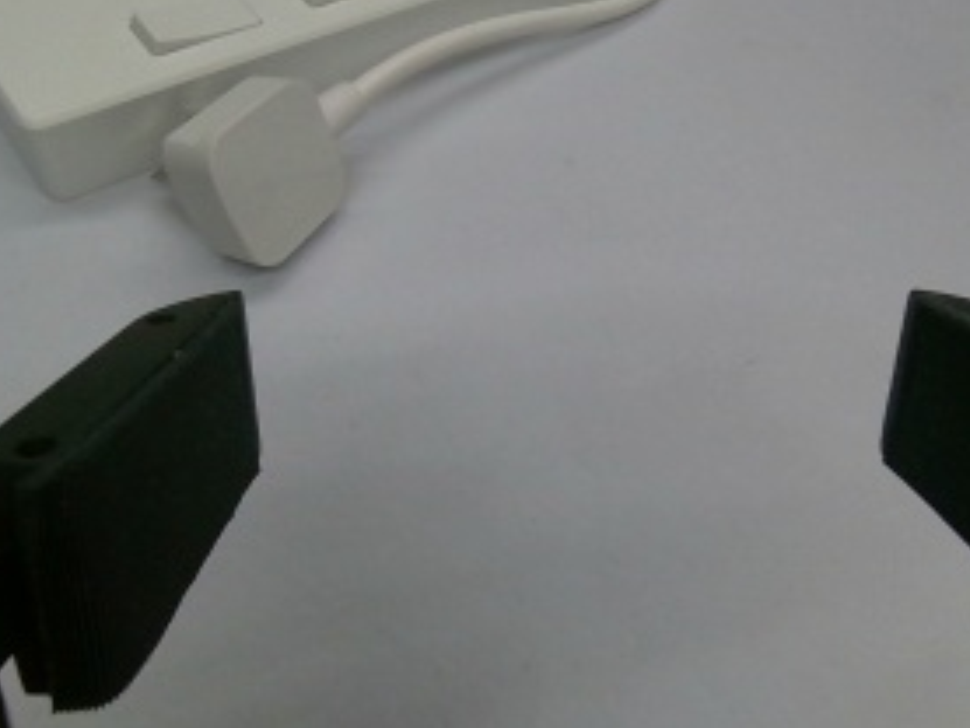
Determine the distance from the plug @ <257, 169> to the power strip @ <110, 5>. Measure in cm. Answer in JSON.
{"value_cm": 7}
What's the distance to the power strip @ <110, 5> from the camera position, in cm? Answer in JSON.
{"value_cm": 19}
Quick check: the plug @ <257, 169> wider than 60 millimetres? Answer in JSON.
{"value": false}
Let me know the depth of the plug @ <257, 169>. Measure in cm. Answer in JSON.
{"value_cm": 17}
